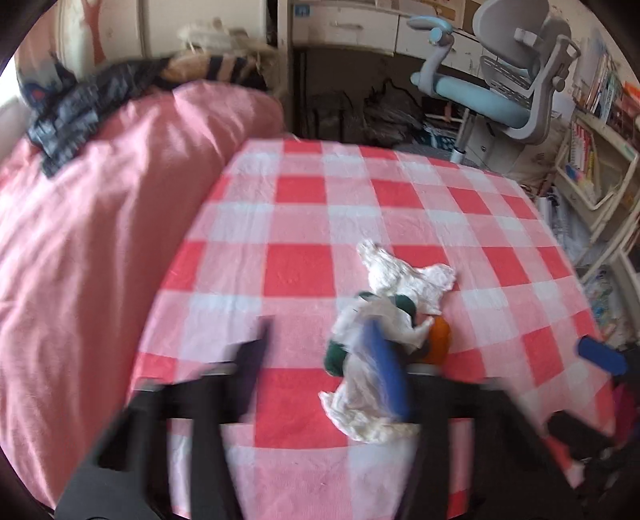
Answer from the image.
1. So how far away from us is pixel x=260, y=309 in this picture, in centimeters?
~17.5 centimeters
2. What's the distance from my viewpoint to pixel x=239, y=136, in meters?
~0.338 meters
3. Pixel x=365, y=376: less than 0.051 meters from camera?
No
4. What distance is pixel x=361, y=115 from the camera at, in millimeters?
~1165 millimeters
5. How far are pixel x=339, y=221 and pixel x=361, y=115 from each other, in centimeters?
~121.2 centimeters
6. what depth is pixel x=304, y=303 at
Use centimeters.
~18.1 centimeters
